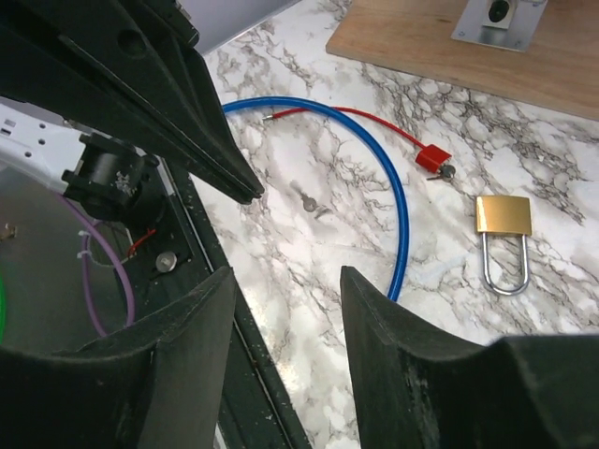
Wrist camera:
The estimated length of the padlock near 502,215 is 11 cm.
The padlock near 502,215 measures 5 cm across.
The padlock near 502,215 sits 41 cm from the camera.
